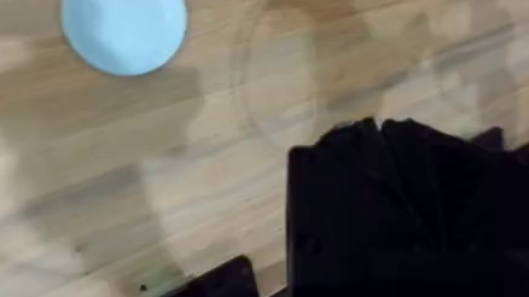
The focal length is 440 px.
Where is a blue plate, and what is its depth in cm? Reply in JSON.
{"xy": [125, 11], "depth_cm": 42.8}
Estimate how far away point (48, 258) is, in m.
0.413
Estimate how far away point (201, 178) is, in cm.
48.6
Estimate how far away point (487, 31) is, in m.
0.720
